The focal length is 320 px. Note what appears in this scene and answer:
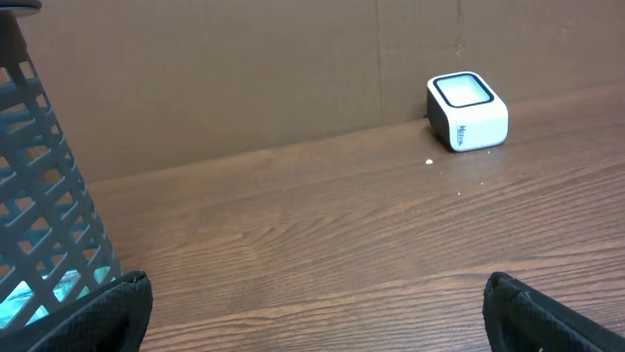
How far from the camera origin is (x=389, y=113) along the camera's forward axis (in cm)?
62.6

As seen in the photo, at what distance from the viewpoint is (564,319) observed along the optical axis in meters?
0.066

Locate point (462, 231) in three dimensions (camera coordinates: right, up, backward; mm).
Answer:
(162, -59, -344)

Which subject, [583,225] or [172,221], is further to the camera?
[172,221]

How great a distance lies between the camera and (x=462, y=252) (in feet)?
1.040

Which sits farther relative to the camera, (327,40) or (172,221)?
(327,40)

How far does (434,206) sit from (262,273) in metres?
0.218

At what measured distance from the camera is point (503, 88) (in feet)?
2.021

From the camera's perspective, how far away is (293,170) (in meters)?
0.531

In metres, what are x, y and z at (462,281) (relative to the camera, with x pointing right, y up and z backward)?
(0.136, -0.095, -0.289)

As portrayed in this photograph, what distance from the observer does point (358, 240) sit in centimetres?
36.0

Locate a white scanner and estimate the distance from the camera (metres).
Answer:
(467, 111), 0.468 metres

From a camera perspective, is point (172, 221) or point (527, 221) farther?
point (172, 221)

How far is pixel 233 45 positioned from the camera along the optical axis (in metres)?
0.551

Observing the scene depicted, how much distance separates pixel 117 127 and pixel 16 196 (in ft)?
1.530

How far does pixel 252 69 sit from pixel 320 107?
0.143 m

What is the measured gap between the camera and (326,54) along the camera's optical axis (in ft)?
1.859

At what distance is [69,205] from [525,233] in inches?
16.50
